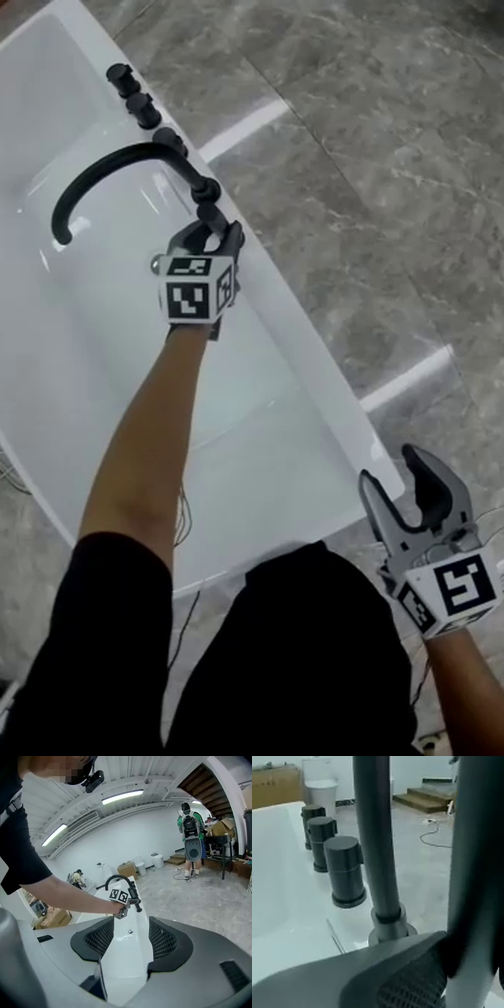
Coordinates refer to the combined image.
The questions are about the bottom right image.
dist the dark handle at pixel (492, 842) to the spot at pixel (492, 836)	0.2 centimetres
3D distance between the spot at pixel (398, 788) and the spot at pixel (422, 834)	171.6 centimetres
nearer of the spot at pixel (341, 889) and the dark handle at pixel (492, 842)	the dark handle at pixel (492, 842)
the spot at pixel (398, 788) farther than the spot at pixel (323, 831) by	279.7 centimetres
